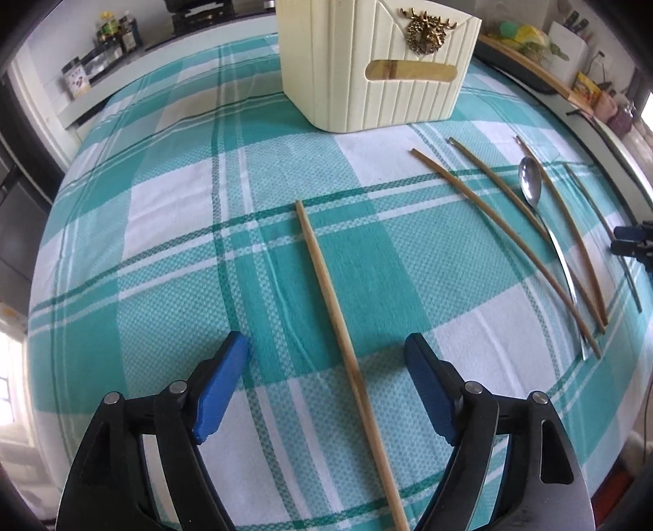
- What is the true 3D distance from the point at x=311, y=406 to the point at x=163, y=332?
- 8.9 cm or so.
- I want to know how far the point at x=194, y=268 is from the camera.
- It's about 13.4 cm away.
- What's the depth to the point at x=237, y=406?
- 10.3 cm, roughly.
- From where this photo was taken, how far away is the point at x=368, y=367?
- Approximately 11.3 cm.
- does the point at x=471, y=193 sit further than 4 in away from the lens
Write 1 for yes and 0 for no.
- 1
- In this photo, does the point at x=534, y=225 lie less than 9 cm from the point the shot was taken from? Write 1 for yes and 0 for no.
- 0
